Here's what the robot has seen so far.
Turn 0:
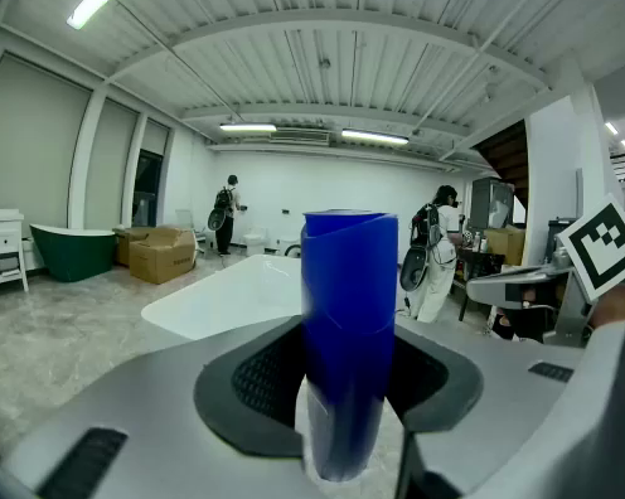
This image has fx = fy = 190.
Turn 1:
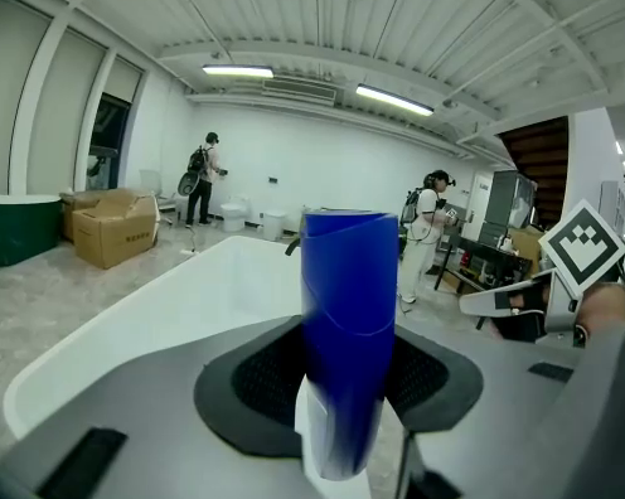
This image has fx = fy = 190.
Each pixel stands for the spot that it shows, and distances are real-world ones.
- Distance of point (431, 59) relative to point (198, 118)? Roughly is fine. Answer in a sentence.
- I'd say 4.6 m.
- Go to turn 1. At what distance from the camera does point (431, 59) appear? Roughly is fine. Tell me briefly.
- Approximately 1.3 m.
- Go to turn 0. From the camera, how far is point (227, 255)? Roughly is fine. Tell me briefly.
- 4.0 m.
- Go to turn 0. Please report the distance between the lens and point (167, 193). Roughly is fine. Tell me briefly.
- Looks like 3.5 m.
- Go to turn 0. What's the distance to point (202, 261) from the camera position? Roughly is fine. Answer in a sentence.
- That's 3.4 m.
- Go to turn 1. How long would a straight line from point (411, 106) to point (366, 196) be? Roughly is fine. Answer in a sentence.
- My estimate is 2.0 m.
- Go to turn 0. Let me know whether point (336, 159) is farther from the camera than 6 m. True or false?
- false
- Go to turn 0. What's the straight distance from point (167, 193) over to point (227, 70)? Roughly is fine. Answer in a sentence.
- The distance is about 2.8 m.
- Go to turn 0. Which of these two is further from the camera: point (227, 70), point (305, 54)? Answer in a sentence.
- It would be point (227, 70).
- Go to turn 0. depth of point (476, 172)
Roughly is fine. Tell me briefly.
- 3.6 m, roughly.
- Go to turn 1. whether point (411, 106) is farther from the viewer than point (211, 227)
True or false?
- false
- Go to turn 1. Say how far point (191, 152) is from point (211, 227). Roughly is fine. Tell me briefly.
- Best guess: 2.0 m.
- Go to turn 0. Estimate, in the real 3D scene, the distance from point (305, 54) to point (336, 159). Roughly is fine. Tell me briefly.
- Somewhere around 2.7 m.
